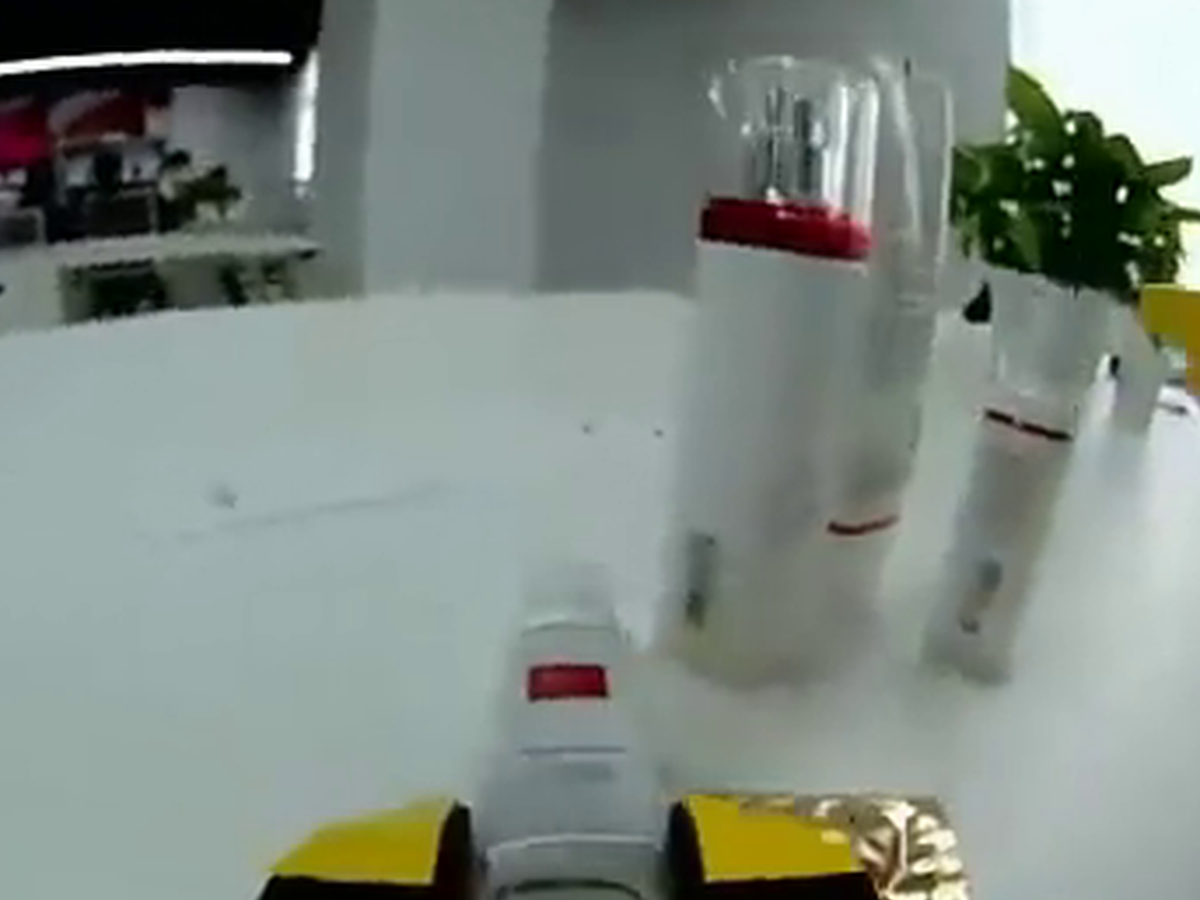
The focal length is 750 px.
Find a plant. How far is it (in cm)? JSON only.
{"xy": [1054, 197], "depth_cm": 64.0}
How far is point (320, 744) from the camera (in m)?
0.170
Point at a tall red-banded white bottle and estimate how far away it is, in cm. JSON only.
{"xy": [781, 267], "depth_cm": 17.9}
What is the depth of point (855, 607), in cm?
24.8
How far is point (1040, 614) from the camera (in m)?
0.246
